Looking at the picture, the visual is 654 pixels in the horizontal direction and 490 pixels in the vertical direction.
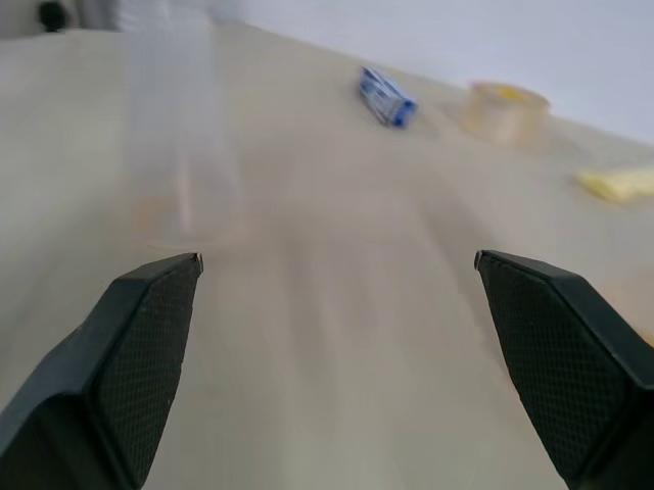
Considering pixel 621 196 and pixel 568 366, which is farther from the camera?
pixel 621 196

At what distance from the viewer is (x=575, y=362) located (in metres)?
0.065

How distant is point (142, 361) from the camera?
2.62 inches

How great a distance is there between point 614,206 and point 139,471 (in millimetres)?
413

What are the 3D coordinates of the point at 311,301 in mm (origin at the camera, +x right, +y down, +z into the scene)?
(-6, 33, 234)

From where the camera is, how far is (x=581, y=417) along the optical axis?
0.064 metres

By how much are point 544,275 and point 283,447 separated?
12.9 centimetres

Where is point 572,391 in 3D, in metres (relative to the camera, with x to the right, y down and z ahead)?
(0.041, 0.024, 0.065)

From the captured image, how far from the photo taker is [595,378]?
61mm

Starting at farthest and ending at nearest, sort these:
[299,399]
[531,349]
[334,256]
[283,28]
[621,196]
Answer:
[283,28] → [621,196] → [334,256] → [299,399] → [531,349]

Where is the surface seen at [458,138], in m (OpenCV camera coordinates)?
(0.160, -0.124, 0.468)

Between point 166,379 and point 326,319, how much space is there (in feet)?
0.501

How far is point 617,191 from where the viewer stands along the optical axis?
1.228 ft

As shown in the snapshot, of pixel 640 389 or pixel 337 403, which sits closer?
pixel 640 389

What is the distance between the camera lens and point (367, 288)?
0.246m

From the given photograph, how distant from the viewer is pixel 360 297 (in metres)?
0.239

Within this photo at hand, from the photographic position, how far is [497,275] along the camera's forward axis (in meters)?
0.093

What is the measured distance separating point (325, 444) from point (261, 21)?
0.872 meters

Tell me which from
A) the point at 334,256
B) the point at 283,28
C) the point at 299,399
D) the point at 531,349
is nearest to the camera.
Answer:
the point at 531,349

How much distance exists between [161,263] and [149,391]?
2.9 centimetres

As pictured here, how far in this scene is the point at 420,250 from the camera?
11.05 inches

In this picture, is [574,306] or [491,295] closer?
[574,306]

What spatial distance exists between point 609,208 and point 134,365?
0.403 meters
